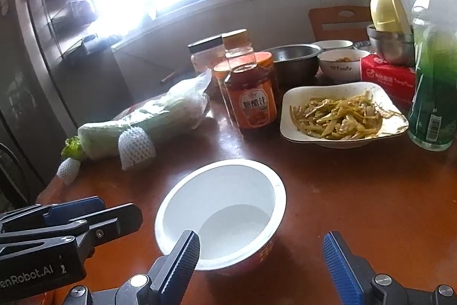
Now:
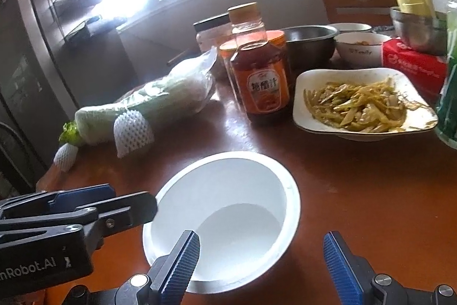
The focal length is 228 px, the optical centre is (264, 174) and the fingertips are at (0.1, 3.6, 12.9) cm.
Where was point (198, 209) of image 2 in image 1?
[199, 212]
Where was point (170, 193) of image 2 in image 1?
[174, 199]
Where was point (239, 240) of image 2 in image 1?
[236, 235]
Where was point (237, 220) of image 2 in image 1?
[233, 219]
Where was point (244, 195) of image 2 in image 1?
[239, 197]
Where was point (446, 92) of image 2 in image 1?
[415, 100]
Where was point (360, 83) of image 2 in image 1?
[340, 97]
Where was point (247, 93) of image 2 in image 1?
[239, 110]
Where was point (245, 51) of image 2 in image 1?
[237, 74]
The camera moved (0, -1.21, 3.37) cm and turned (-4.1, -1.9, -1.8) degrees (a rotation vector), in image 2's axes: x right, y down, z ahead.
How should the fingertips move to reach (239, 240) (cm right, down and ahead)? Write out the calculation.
Same point in image 1: (236, 235)
Lens distortion: small
Corrected for the turn = (236, 235) rotated by (4.1, 1.9, 1.8) degrees = (242, 217)
Parallax in y = 217 − 240 = -23 px
Pixels from centre = 217 − 174 = 43 px
Depth = (focal length × move down − pixels from centre × move ahead) / parallax = (228 × (-1.21) − 43 × 3.37) / (-23) = (-275.88 − 144.91) / (-23) = -420.79 / (-23) = 18.3 cm
Right of the camera ≈ -2.0 cm
Down from the camera ≈ 5.5 cm
Offset = (right, down, depth) − fingertips = (-2.0, 5.5, 18.3) − (0.1, 3.6, 12.9) = (-2.1, 1.9, 5.4) cm
Between the fingers? no
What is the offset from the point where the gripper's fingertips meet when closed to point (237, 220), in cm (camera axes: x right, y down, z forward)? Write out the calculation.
Same point in image 1: (233, 219)
Lens distortion: small
Corrected for the turn = (233, 219) rotated by (4.1, 1.9, 1.8) degrees = (240, 201)
Parallax in y = 201 − 220 = -19 px
Pixels from centre = 201 − 174 = 27 px
Depth = (focal length × move down − pixels from centre × move ahead) / parallax = (228 × (-1.21) − 27 × 3.37) / (-19) = (-275.88 − 90.99) / (-19) = -366.87 / (-19) = 19.3 cm
Right of the camera = (x − centre x) × depth / focal length = (237 − 264) × 19.3 / 228 = -2.3 cm
Down from the camera = (y − centre y) × depth / focal length = (220 − 174) × 19.3 / 228 = 3.9 cm
Offset = (right, down, depth) − fingertips = (-2.3, 3.9, 19.3) − (0.1, 3.6, 12.9) = (-2.4, 0.3, 6.4) cm
Between the fingers? no
